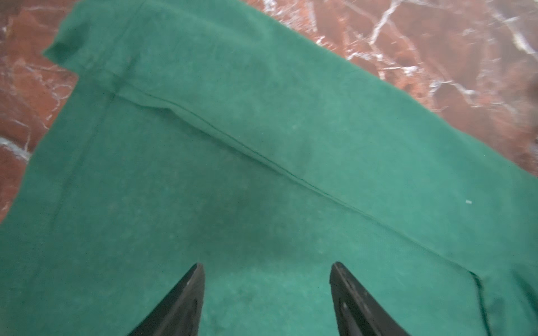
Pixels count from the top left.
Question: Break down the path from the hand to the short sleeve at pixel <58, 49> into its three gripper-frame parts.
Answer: left: 5.6 inches, then up: 3.8 inches, then forward: 3.6 inches

